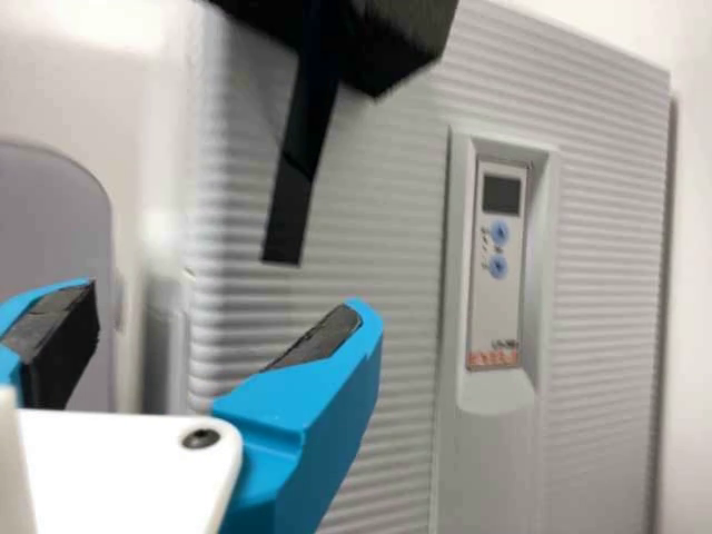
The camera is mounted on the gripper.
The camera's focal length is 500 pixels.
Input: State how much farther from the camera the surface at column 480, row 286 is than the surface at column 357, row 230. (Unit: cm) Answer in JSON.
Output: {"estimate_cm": 3.8}
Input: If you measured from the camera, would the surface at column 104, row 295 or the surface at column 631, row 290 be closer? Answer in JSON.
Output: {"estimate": "surface at column 104, row 295"}
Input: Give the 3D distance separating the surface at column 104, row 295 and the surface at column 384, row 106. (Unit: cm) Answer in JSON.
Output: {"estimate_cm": 17.3}
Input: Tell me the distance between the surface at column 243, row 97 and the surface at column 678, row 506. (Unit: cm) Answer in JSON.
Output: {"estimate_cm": 40.0}
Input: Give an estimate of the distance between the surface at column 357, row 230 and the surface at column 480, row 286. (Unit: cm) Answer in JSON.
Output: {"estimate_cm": 8.6}
